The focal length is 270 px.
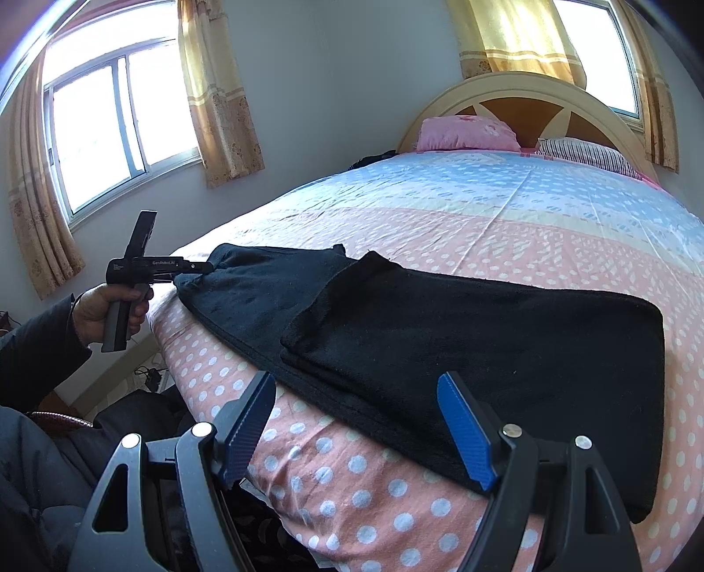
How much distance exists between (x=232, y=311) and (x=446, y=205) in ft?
1.321

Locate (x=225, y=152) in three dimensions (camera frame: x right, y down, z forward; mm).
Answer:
(-719, -851, 1215)

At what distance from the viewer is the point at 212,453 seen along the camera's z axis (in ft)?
0.211

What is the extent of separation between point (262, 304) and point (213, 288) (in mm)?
122

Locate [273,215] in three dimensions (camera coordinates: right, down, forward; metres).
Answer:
(-0.208, -0.230, 0.654)

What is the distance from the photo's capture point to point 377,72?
1.568 meters

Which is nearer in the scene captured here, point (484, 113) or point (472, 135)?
point (472, 135)

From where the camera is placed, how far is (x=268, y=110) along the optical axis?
144.7 cm

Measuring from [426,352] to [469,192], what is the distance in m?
0.478

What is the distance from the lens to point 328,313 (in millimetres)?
217

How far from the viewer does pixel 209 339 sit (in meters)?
0.261

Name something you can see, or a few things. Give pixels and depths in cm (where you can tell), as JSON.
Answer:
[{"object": "pink pillow", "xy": [466, 132], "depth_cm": 114.7}, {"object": "striped pillow", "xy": [589, 152]}, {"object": "headboard", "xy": [528, 87]}]

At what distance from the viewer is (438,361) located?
160mm

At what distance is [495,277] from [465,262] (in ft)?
0.153

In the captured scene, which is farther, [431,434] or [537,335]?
[537,335]

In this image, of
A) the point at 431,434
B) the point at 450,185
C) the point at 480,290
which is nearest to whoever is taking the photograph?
the point at 431,434

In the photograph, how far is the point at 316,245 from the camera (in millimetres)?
410

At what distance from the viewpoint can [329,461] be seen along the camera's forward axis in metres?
0.134
